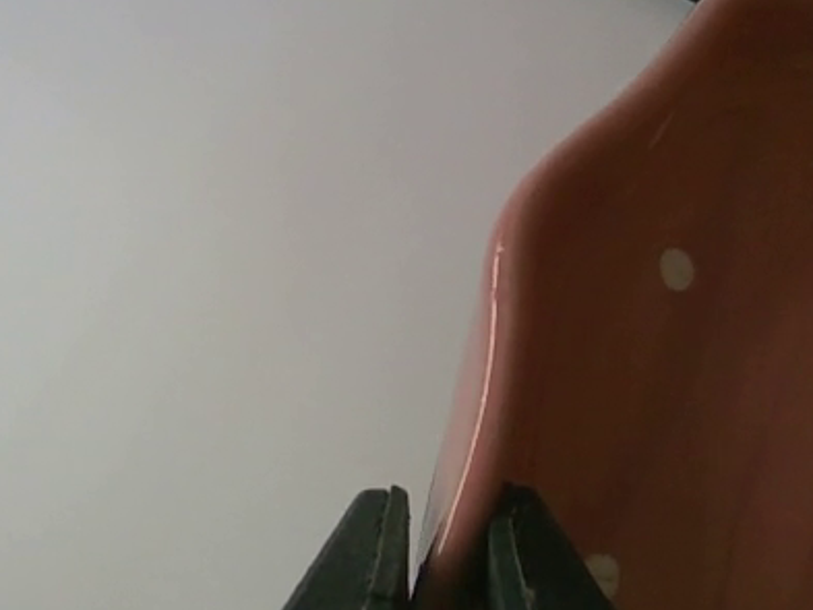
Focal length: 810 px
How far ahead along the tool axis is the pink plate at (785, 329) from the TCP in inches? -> 1.8
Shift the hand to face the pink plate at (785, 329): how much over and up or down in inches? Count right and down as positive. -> (+2.2, -0.1)
